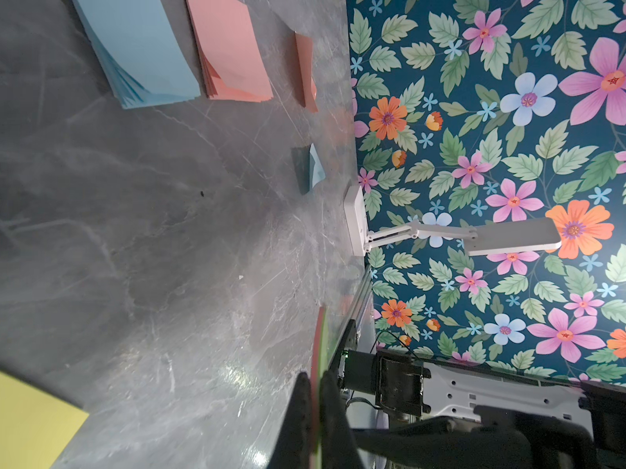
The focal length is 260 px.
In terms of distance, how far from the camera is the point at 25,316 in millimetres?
112

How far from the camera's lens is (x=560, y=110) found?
49.1 centimetres

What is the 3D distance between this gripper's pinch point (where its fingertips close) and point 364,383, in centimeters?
38.9

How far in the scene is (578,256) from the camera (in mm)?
559

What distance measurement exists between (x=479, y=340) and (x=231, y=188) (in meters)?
0.79

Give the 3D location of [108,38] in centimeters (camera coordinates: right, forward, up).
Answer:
(-10.0, 13.2, 9.1)

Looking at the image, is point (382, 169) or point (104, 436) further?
point (382, 169)

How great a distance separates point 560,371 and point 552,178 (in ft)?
1.56

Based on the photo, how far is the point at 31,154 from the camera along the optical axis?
11.4 centimetres

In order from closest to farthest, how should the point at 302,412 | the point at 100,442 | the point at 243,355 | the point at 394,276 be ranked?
the point at 302,412
the point at 100,442
the point at 243,355
the point at 394,276

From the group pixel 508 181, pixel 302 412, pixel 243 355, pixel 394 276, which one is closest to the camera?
pixel 302 412

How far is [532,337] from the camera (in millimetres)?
651

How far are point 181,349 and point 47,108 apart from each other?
143 millimetres

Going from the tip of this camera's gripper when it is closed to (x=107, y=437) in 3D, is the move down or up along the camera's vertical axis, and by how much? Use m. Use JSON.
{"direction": "down", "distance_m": 0.049}

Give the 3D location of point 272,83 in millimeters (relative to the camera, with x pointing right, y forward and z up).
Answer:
(-43, 283, 152)

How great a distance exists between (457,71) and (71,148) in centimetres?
64.5

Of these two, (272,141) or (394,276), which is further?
(394,276)

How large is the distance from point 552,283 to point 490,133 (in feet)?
1.19

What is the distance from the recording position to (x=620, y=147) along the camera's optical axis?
47.5 centimetres

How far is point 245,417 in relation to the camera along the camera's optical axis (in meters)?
0.24

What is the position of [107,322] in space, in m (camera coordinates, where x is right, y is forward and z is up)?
(-0.107, 0.140, -0.043)

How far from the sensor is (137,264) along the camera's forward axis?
0.15 metres

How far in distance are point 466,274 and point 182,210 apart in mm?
698

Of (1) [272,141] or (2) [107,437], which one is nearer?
(2) [107,437]

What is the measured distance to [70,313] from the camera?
0.13 m

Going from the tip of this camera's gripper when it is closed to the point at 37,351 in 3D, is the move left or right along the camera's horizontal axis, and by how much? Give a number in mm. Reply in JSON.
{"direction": "left", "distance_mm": 121}

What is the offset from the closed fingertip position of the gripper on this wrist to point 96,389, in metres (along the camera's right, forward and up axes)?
(-0.113, 0.040, -0.023)
